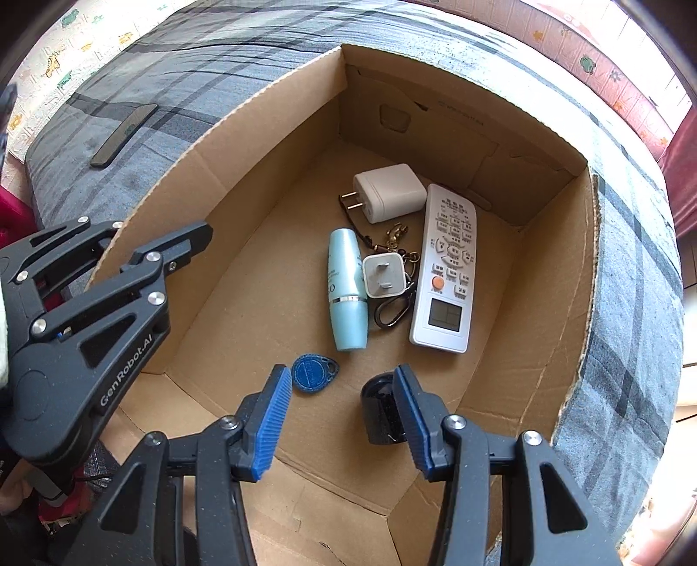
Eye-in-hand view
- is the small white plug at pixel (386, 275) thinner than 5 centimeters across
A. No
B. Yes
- B. Yes
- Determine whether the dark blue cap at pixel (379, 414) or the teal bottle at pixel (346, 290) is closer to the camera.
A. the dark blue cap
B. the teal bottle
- A. the dark blue cap
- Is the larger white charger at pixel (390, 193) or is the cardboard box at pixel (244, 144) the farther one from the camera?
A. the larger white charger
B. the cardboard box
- A. the larger white charger
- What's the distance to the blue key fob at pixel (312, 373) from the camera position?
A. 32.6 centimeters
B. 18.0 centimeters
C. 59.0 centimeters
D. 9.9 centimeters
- B. 18.0 centimeters
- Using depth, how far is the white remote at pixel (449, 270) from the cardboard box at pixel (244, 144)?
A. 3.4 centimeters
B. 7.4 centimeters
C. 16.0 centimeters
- C. 16.0 centimeters
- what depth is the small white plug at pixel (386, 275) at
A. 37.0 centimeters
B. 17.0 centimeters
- B. 17.0 centimeters
